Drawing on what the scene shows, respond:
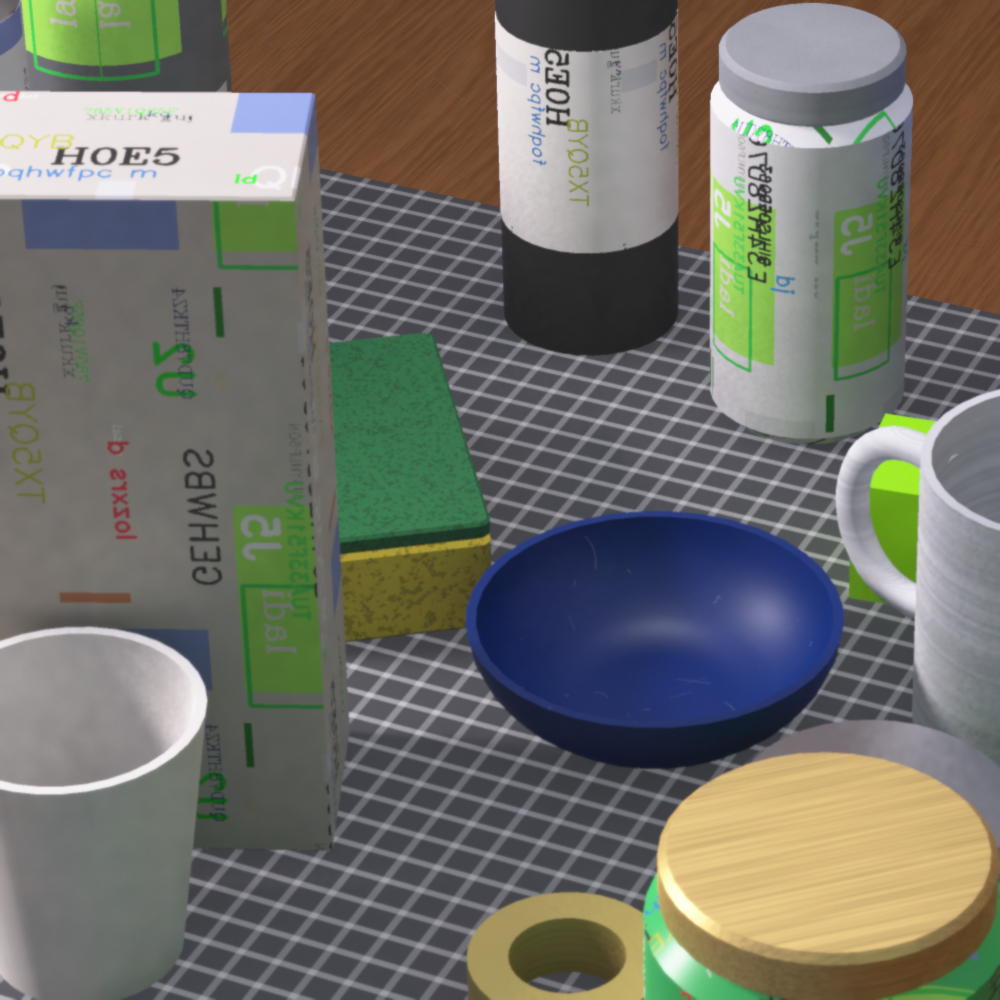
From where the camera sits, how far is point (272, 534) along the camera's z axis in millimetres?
1191

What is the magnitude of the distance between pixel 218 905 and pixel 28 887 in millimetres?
80

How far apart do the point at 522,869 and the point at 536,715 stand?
4.5 centimetres

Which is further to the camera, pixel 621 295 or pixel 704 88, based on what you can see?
pixel 704 88

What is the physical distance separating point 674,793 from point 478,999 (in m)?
0.12

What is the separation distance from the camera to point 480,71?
10.258ft

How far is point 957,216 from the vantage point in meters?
2.94

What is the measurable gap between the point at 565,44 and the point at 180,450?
28.9cm

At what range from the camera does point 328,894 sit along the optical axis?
123.5 centimetres

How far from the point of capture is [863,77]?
4.440 ft

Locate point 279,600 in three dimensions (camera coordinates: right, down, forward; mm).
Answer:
(-61, 28, 1203)

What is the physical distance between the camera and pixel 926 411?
56.68 inches

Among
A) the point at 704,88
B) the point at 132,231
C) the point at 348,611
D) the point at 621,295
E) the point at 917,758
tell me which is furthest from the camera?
the point at 704,88

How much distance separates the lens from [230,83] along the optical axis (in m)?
1.51

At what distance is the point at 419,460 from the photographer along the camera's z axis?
1.35 metres

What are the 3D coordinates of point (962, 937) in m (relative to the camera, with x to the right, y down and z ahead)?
(0.106, 0.101, 1.005)

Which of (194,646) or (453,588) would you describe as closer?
(194,646)
